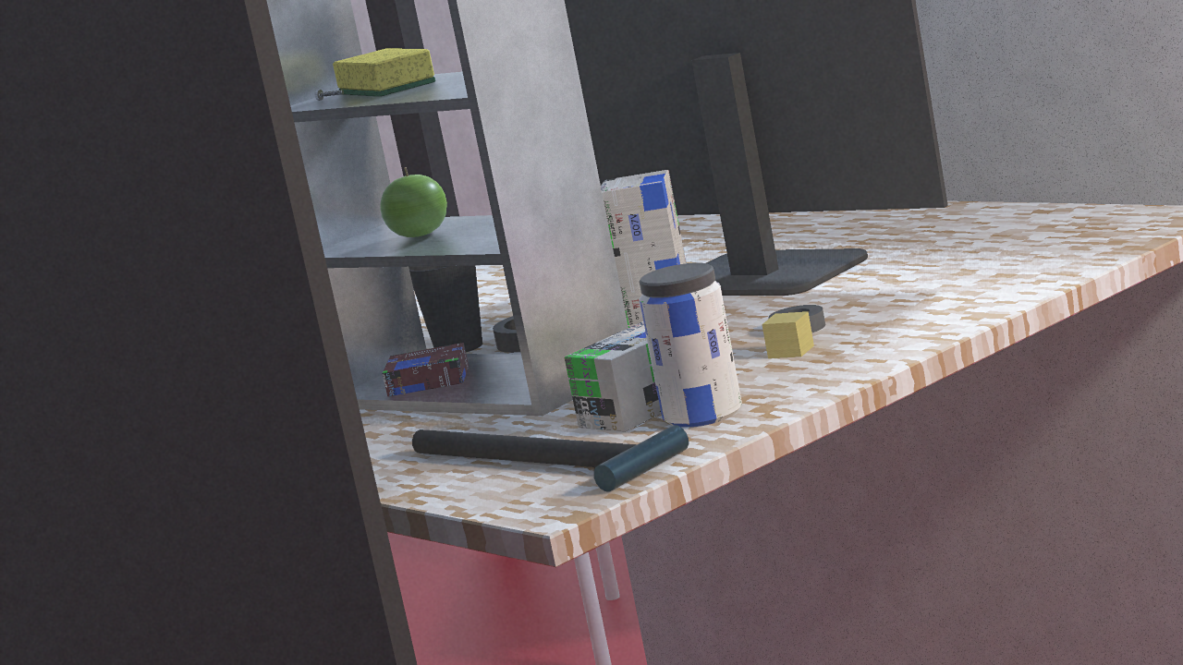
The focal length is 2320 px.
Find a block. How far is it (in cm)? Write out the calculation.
Pixel: (787, 334)
Edges: (764, 339), (810, 331)
Size in pixels = √((810 − 764)² + (339 − 331)²) = 47 px
True size ≈ 5.0 cm
Distance = focal length × true size ÷ size in pixels = 2320 × 5.0 ÷ 47 = 246.8 cm
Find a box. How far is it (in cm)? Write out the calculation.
Pixel: (425, 369)
Edges: (384, 377), (466, 362)
Size in pixels = √((466 − 384)² + (377 − 362)²) = 83 px
True size ≈ 9.4 cm
Distance = focal length × true size ÷ size in pixels = 2320 × 9.4 ÷ 83 = 262.7 cm
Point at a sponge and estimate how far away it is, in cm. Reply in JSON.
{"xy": [384, 72], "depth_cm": 250.3}
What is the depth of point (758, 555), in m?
3.575
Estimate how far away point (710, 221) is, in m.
3.234
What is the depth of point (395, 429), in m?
2.499
